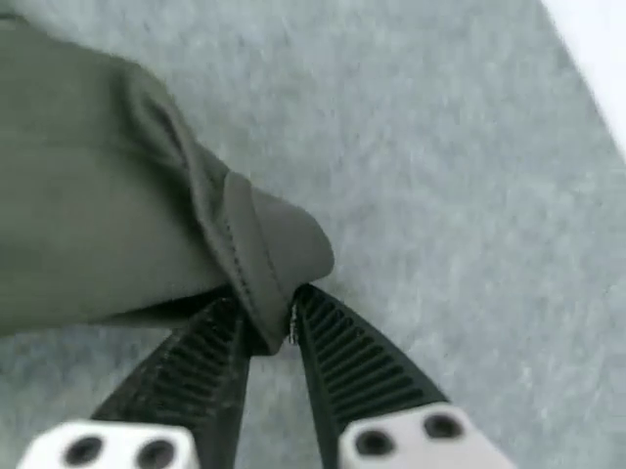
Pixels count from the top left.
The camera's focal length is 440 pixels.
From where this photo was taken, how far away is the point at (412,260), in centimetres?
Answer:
21.5 centimetres
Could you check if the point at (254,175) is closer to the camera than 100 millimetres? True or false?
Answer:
False
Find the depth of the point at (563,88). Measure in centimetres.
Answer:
29.1 centimetres
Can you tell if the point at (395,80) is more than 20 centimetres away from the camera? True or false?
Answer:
True
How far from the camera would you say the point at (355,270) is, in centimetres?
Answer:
20.1 centimetres
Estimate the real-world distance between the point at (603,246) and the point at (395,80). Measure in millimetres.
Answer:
161 millimetres
